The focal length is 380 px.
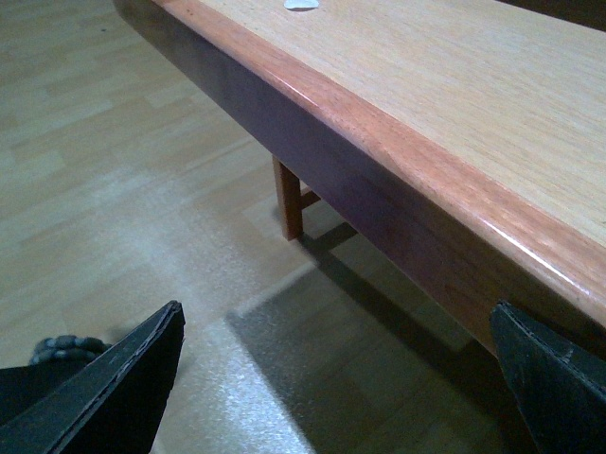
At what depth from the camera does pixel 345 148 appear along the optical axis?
0.439 feet

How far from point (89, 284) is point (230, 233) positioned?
362 mm

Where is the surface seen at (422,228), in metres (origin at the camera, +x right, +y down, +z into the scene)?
(0.038, -0.001, 0.119)

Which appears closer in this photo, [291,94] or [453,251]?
[453,251]

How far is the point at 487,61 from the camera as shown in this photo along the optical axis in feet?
0.65

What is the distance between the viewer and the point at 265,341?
0.81 m

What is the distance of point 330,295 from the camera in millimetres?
871

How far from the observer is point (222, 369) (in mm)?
771

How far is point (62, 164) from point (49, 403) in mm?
1403

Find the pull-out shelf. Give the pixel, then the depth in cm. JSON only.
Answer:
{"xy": [454, 84], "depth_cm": 18.3}

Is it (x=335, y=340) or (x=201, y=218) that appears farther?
(x=201, y=218)

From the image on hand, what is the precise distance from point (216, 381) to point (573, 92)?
0.75 m

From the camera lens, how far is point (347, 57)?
205 millimetres

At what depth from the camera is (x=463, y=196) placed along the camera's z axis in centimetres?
10.6

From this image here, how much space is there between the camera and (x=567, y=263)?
0.298 ft

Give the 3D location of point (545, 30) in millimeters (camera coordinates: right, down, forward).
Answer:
(141, -117, 218)

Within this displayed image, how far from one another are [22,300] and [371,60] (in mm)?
1019

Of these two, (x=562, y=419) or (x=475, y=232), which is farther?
(x=475, y=232)
